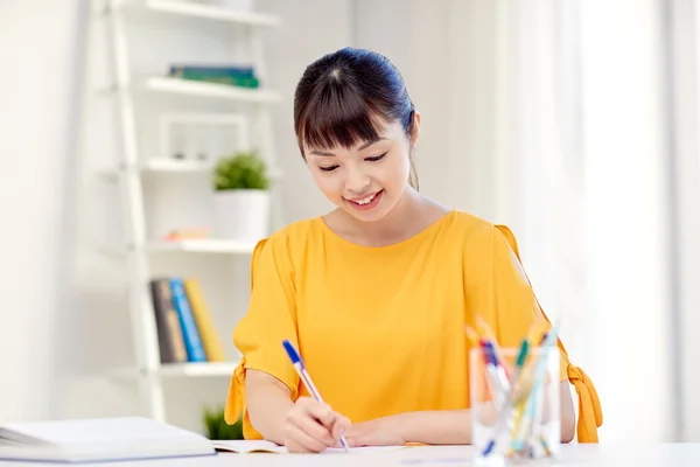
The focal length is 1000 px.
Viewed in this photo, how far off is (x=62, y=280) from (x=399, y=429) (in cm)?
184

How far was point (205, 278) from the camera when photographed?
3.27 meters

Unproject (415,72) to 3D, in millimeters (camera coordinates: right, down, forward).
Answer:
(211, -514, 3193)

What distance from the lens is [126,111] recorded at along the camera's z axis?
2.98m

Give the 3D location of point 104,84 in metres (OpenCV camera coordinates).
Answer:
(-0.76, -0.46, 3.10)

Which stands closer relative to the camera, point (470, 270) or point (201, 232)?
point (470, 270)

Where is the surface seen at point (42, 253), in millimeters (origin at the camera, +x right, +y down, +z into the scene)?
(-910, 60, 2949)

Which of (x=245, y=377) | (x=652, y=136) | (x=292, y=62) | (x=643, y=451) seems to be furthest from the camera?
(x=292, y=62)

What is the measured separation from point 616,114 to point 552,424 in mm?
1701

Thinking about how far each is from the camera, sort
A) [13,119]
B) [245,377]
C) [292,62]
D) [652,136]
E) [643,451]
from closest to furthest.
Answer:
1. [643,451]
2. [245,377]
3. [652,136]
4. [13,119]
5. [292,62]

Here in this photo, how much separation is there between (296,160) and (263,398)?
203cm

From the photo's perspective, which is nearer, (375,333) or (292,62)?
(375,333)

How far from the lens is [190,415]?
3180 millimetres

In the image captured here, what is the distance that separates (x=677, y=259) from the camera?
242cm

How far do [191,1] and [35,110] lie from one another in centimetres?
65

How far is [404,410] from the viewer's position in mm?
1614

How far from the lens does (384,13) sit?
3410mm

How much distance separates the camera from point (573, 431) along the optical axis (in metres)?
1.44

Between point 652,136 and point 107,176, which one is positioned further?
point 107,176

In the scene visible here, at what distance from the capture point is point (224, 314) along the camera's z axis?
3303 mm

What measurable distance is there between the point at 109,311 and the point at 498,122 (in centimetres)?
131

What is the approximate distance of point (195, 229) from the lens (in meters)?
3.01

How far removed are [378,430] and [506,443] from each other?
1.61ft
